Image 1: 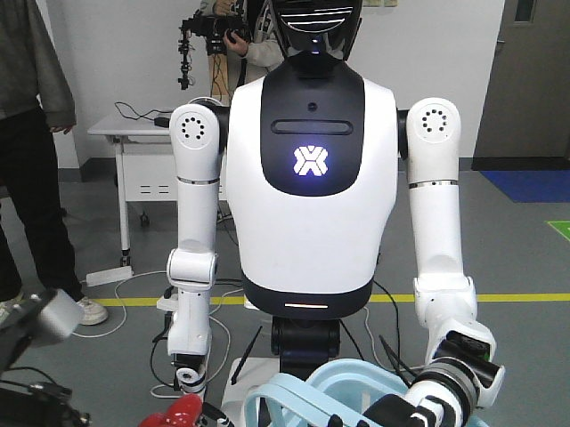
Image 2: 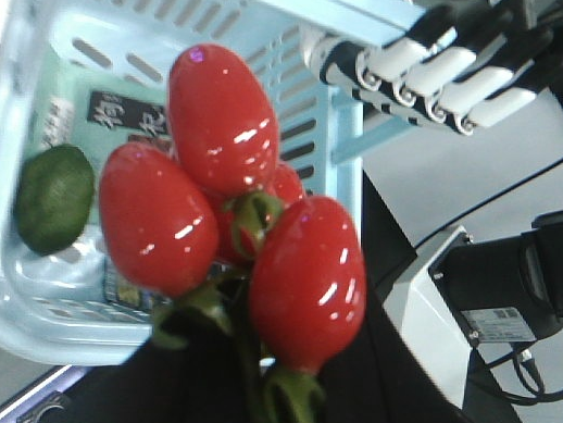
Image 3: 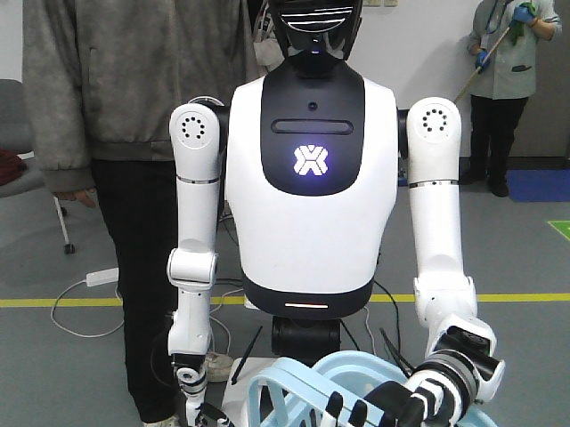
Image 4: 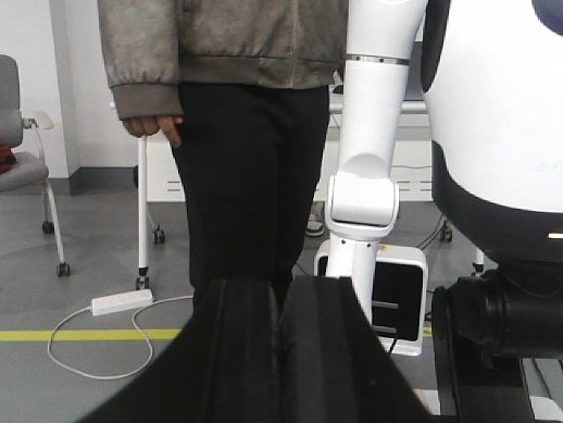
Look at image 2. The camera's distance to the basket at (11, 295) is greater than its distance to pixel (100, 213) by 14.8 centimetres.
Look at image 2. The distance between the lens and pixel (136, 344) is 28.7 centimetres.
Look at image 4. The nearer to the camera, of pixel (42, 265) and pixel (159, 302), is pixel (159, 302).
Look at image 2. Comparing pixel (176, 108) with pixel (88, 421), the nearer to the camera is pixel (88, 421).
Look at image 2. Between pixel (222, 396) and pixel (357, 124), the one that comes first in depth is pixel (222, 396).
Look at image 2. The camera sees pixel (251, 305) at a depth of 8.1 centimetres.
